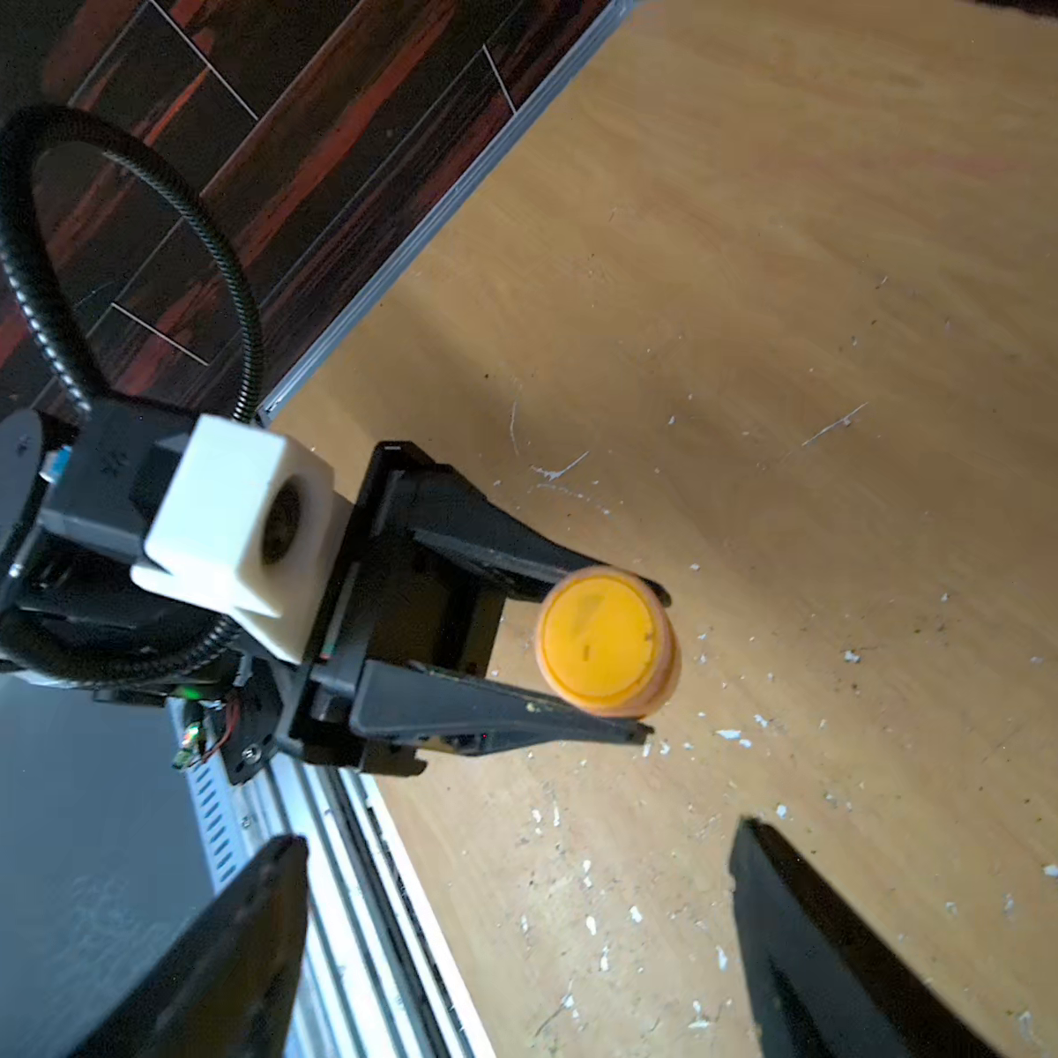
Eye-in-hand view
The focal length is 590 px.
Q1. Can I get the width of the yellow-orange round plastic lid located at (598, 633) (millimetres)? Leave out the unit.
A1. 30

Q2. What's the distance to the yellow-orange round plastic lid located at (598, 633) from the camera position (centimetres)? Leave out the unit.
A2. 14.6

